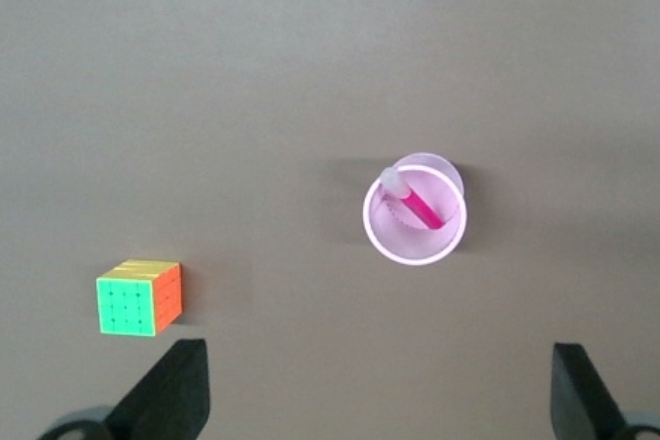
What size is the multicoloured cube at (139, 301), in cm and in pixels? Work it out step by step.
Physical size ≈ 7.7 cm
Edge pixels: (139, 261), (139, 335)
Size in the image = 335 - 261 = 74 px
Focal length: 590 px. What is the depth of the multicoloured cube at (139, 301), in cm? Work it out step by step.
Distance = focal length * physical size / size in the image = 590 * 7.7 / 74 = 61.4 cm
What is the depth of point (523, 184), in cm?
59.4
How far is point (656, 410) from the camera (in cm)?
61.9
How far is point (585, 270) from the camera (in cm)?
60.2
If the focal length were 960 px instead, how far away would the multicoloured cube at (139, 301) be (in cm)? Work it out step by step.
Distance = focal length * physical size / size in the image = 960 * 7.7 / 74 = 99.9 cm
